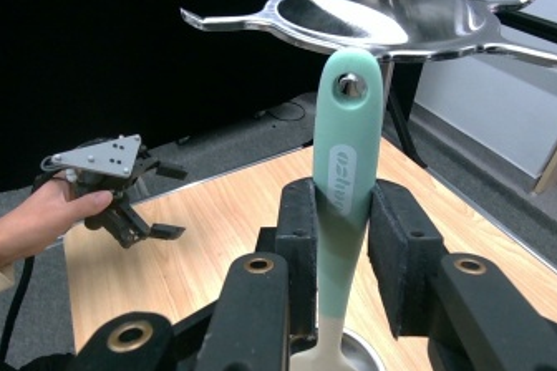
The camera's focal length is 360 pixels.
(1) The slim mint-green plastic utensil handle at pixel x=348, y=110 width? Use cm.
Solution: about 1.7 cm
(2) how far away is the slim mint-green plastic utensil handle at pixel x=348, y=110 from the camera in this shot
Use cm.
Solution: about 8.9 cm
